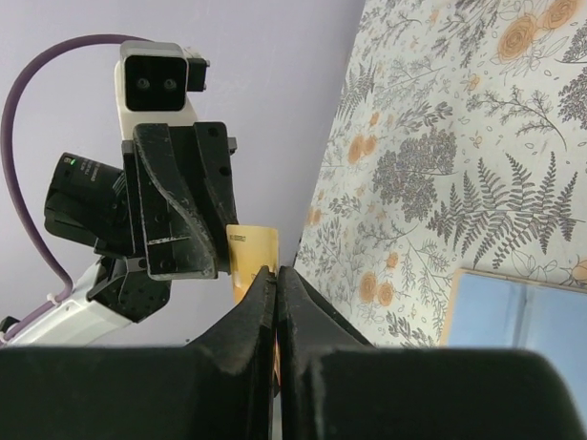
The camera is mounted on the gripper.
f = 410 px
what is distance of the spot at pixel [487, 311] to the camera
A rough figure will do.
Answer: ~13 in
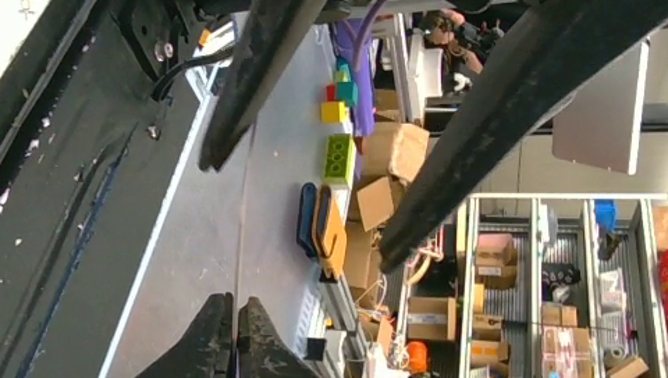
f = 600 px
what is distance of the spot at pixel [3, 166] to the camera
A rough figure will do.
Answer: ~11 in
